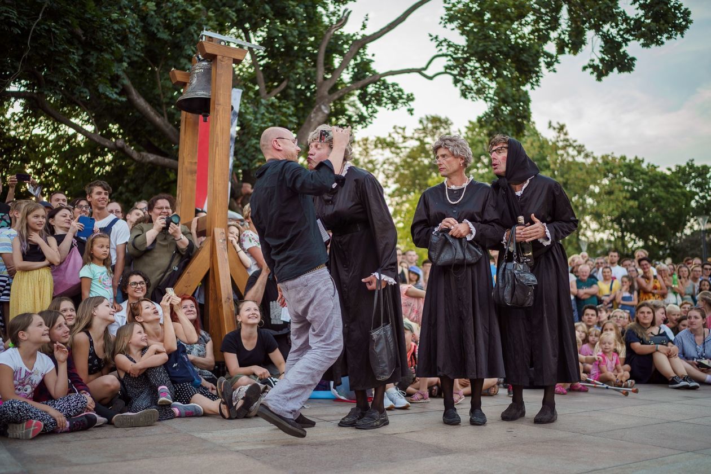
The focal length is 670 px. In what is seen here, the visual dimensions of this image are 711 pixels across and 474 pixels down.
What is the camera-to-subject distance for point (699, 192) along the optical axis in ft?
175

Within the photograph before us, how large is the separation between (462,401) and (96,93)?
10183mm

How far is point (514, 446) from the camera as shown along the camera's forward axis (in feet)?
13.5

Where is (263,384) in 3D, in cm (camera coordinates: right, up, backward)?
(-79, -127, -579)

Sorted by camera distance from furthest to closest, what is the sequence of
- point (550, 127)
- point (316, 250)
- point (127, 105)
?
point (550, 127) > point (127, 105) > point (316, 250)

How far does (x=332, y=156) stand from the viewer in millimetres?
4523

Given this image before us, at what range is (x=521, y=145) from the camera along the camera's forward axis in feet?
17.0

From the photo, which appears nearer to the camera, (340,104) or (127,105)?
(127,105)

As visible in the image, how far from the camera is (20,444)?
416 cm

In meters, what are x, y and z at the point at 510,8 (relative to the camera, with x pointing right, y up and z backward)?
(4.04, 5.96, -17.56)

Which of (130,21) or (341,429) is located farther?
(130,21)

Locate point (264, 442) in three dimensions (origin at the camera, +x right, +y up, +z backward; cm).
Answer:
(-57, -128, -421)

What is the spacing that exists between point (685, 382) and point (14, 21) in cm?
1092

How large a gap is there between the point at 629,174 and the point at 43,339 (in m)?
53.9

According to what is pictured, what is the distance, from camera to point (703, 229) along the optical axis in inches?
1037

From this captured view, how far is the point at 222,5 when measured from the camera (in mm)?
14828

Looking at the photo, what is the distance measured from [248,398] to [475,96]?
14.6 meters

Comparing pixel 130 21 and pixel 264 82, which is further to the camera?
pixel 264 82

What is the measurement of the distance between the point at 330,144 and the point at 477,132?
32.9 meters

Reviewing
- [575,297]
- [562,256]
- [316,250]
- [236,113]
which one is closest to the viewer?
[316,250]

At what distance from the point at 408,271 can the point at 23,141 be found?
31.2ft

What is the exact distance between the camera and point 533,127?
37906 millimetres

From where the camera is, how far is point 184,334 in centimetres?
621
